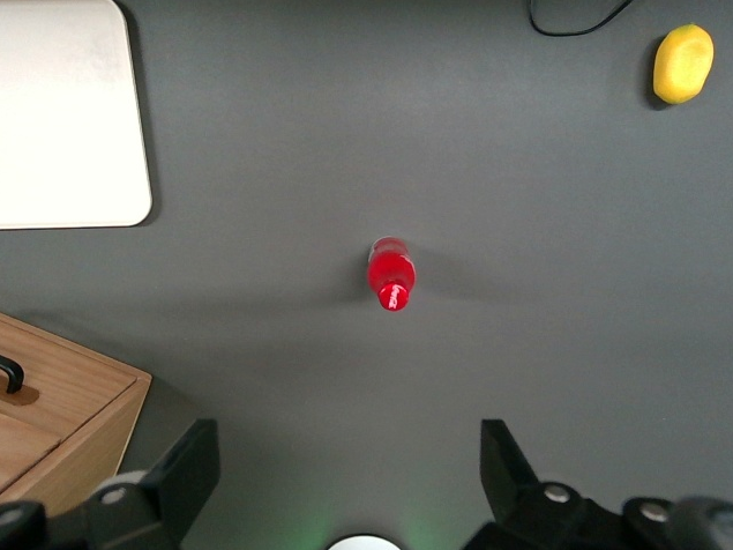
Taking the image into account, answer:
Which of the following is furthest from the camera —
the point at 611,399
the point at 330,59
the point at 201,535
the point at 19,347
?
the point at 201,535

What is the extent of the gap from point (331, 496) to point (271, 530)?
11.8 cm

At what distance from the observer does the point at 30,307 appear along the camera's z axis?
0.616 metres

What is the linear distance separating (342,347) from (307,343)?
0.049m

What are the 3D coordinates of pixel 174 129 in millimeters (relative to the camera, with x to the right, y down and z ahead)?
(-239, -181, 556)

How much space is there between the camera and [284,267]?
598 millimetres

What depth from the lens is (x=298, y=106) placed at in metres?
0.547

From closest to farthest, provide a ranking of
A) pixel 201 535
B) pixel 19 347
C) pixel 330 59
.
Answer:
1. pixel 330 59
2. pixel 19 347
3. pixel 201 535

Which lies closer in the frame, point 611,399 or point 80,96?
point 80,96

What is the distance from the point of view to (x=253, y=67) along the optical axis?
53.7 cm

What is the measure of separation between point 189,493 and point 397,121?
19.84 inches

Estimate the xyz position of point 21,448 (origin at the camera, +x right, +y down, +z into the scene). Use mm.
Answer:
(-339, 171, 438)

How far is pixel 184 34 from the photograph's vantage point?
1.736 ft

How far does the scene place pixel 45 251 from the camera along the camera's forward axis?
59.5 cm

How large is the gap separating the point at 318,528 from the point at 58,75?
72.9 centimetres

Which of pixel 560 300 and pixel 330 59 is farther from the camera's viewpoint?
pixel 560 300

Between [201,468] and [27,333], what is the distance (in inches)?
24.75

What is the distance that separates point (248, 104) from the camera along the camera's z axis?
547 millimetres

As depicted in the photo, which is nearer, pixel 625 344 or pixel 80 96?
pixel 80 96

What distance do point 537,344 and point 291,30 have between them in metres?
0.518

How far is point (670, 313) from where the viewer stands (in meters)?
0.607

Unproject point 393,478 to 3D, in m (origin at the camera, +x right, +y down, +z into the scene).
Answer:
(0.041, 0.312, 0.677)

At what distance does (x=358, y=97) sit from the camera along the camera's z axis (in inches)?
21.41
